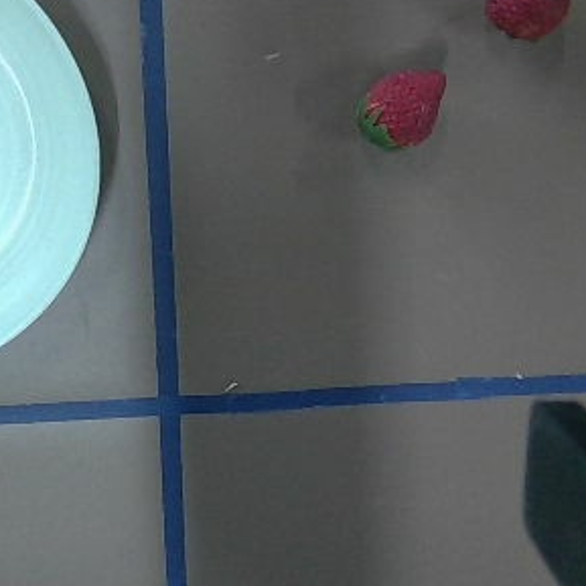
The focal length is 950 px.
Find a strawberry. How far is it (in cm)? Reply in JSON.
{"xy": [402, 106], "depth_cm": 39.2}
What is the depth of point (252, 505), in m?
0.47
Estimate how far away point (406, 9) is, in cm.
40.8
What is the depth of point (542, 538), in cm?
13.9
